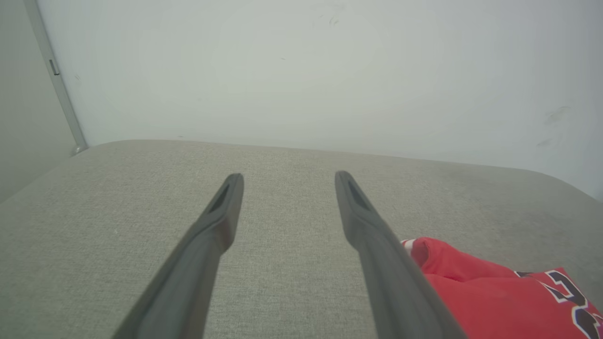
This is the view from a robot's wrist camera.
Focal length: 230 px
The surface at column 367, row 66 is how far from the camera (millimeters)?
about 579 mm
What's the z-distance of the surface at column 81, row 307 from the camera (millimeters)?
about 185 mm
Depth of the surface at column 187, row 81 from the viewer (millimeters)?
about 582 mm
Tell me the distance from the viewpoint to the surface at column 42, row 88. I need it in millimeters.
about 515 mm
Estimate depth: the surface at column 282, row 48. I need it in millimeters.
about 552 mm
If I'm looking through this camera, how far away is the surface at column 67, row 111 (millimeters)?
about 593 mm
